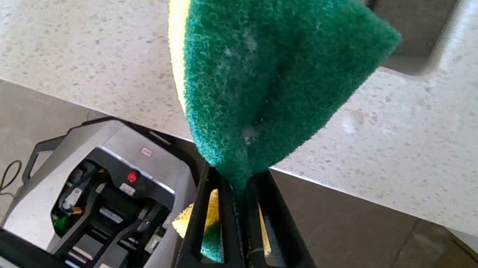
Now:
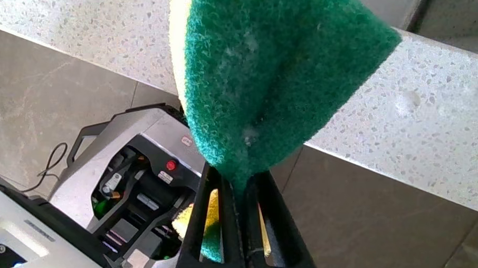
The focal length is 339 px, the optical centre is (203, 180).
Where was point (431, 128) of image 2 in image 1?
[376, 144]
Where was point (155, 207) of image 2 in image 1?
[119, 220]
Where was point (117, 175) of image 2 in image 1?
[78, 190]
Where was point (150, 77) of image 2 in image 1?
[102, 104]
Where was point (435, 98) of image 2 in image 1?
[377, 116]
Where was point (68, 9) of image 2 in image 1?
[11, 37]
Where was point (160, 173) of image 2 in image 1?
[121, 185]
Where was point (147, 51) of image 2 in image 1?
[98, 79]
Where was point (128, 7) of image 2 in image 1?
[76, 34]
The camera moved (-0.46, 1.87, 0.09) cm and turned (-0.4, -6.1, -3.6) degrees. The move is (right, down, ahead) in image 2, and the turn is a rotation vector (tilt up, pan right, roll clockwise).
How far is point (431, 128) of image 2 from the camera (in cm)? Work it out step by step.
Match in image 1: (376, 144)
Lens distortion: small
With the camera's turn undone = (376, 144) rotated by (0.4, 6.1, 3.6) degrees = (427, 152)
Parallax in y = 152 - 128 = 24 px
Pixels from centre = 152 - 180 = -28 px
Depth = (focal length * move down - pixels from centre * move ahead) / parallax = (339 * 1.87 - (-28) * 0.09) / 24 = (633.93 - (-2.52)) / 24 = 636.45 / 24 = 26.5 cm
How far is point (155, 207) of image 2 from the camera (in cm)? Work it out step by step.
Match in image 1: (119, 220)
Lens distortion: small
With the camera's turn undone = (119, 220) rotated by (0.4, 6.1, 3.6) degrees = (154, 213)
Parallax in y = 213 - 207 = 6 px, too small to triangulate
Depth: about 112.6 cm
